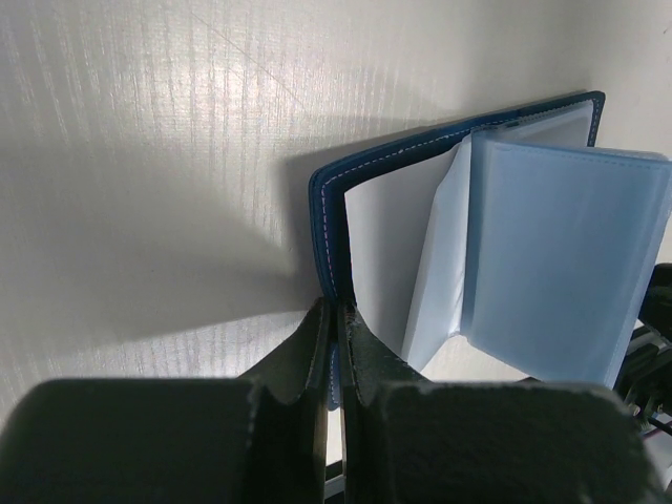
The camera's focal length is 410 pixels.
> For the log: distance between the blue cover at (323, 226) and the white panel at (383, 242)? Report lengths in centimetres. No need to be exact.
3 cm
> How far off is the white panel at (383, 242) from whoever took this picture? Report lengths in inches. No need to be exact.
6 in
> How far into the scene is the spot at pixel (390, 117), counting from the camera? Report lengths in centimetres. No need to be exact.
14 cm
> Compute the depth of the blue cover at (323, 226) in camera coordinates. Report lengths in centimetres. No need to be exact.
13 cm
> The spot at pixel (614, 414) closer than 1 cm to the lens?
No
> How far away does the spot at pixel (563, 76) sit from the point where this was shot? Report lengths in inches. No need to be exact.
7 in
